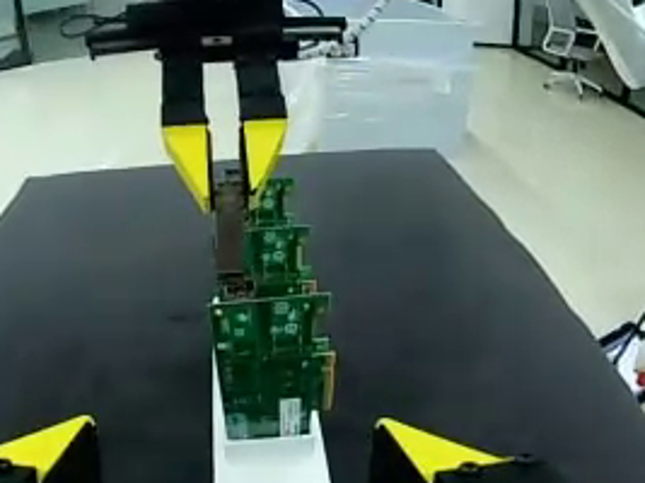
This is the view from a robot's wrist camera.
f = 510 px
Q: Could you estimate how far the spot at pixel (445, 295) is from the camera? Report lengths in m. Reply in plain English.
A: The range from the camera to the spot at pixel (445, 295) is 0.52m.
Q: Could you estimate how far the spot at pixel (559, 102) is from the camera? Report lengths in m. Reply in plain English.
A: The range from the camera to the spot at pixel (559, 102) is 4.07m.
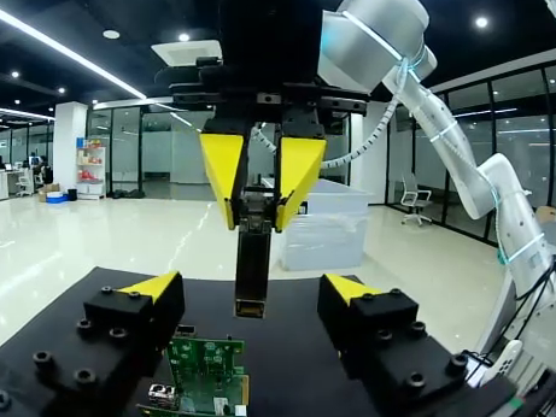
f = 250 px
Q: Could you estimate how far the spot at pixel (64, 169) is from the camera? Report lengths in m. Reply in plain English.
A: The range from the camera to the spot at pixel (64, 169) is 4.31m.
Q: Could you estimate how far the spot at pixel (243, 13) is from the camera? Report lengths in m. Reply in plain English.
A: The range from the camera to the spot at pixel (243, 13) is 0.12m.
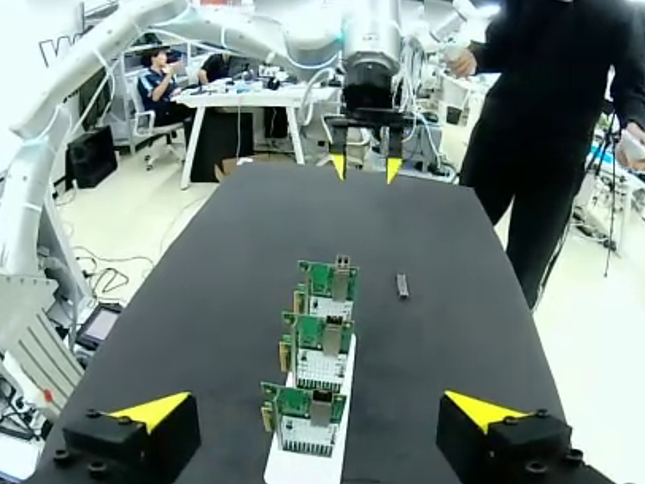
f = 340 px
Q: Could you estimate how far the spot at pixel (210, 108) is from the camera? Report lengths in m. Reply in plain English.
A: The range from the camera to the spot at pixel (210, 108) is 2.41m.
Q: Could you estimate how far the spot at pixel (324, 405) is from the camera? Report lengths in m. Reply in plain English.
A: The range from the camera to the spot at pixel (324, 405) is 0.22m.
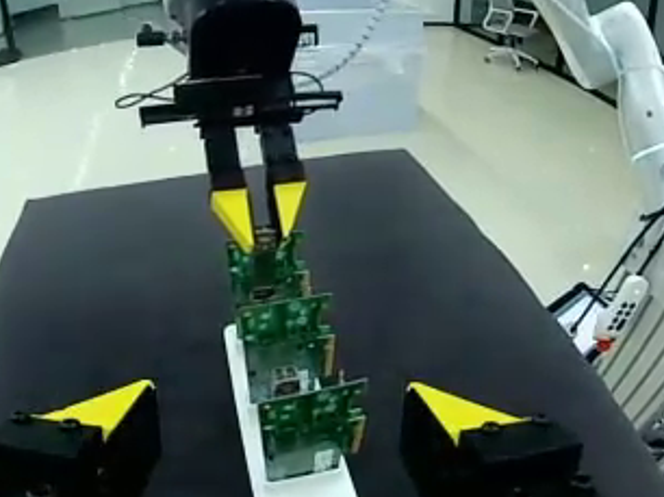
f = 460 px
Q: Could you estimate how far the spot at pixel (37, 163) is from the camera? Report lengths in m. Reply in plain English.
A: The range from the camera to the spot at pixel (37, 163) is 2.37m.
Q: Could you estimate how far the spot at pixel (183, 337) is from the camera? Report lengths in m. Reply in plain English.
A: The range from the camera to the spot at pixel (183, 337) is 0.47m.
